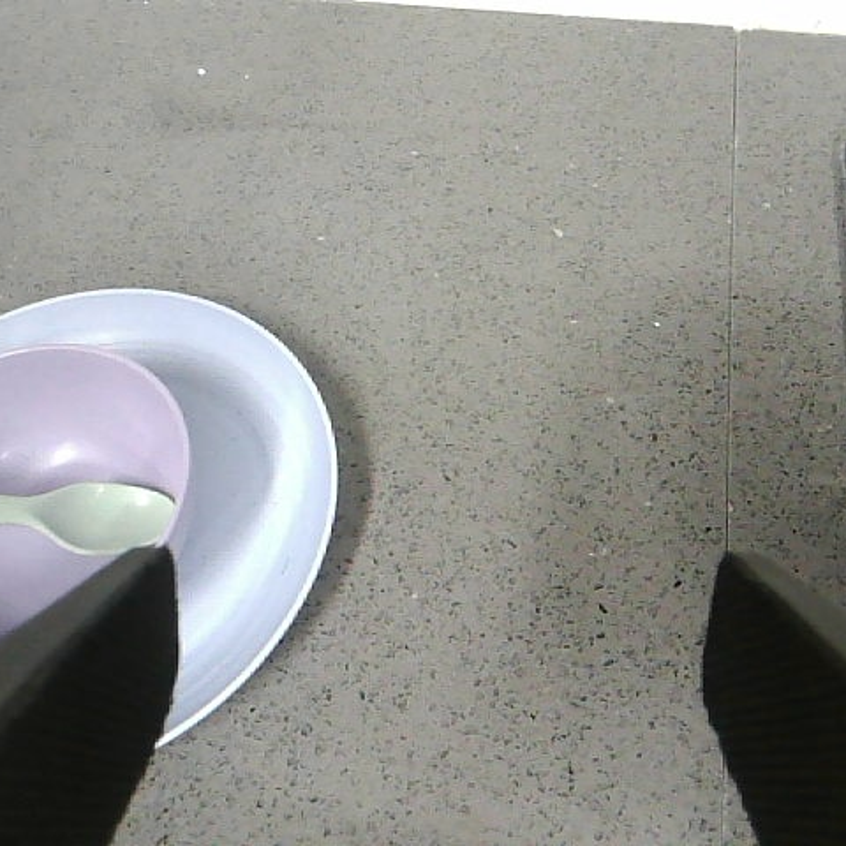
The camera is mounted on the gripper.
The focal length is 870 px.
### distance gripper fingertips→the spoon at [96, 519]?
0.288 meters

### Distance from the jaw tips to the bowl at [37, 418] along the approach axis?
0.270 meters

### Is it a move to the right to line the TCP up with the bowl at [37, 418]?
No

